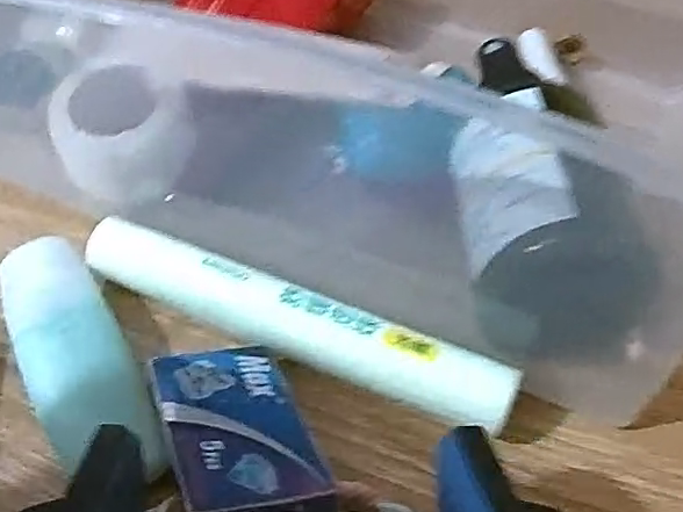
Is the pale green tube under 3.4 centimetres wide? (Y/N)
Y
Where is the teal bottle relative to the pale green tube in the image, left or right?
Left
